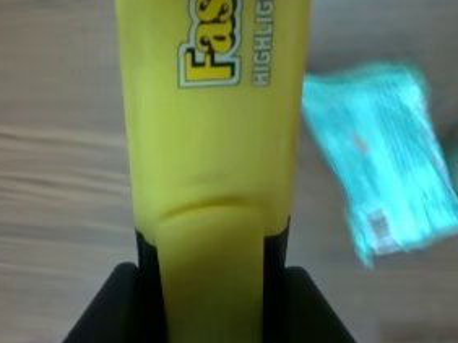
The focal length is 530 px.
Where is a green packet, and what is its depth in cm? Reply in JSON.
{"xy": [366, 103], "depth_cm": 30.7}
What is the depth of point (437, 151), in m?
0.311
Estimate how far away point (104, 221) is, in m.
0.376
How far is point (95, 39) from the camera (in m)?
0.359
